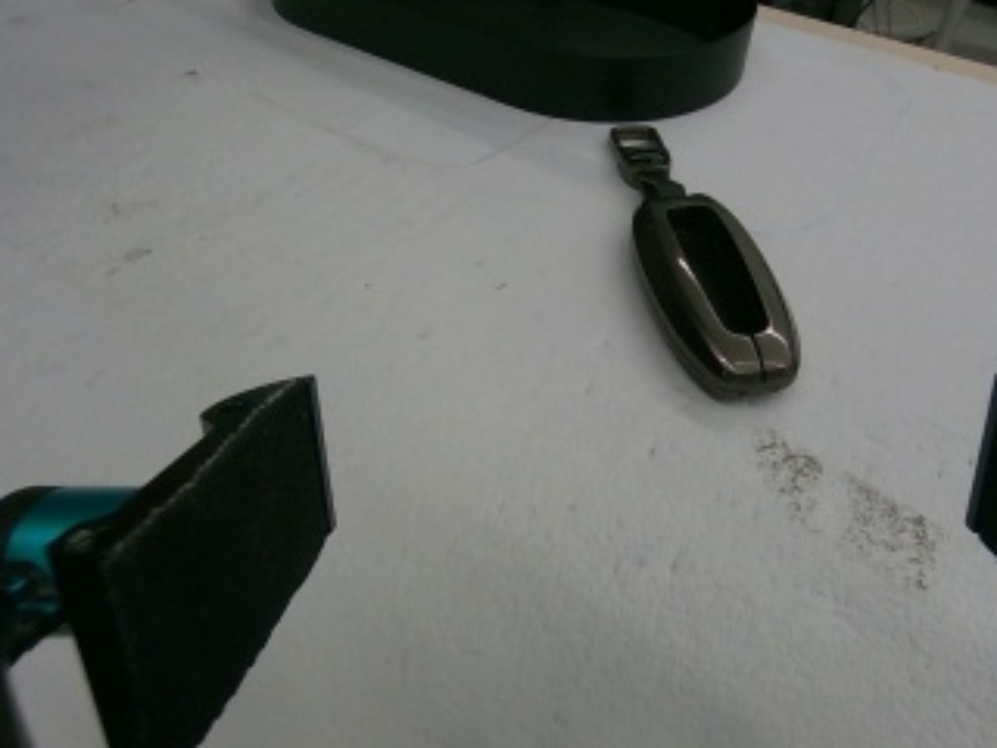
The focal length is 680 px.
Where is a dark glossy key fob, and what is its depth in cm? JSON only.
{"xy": [711, 288], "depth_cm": 20.3}
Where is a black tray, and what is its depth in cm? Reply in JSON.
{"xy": [605, 60], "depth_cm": 28.5}
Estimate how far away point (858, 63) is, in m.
0.361
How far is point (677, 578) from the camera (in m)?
0.156
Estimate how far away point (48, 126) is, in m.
0.287
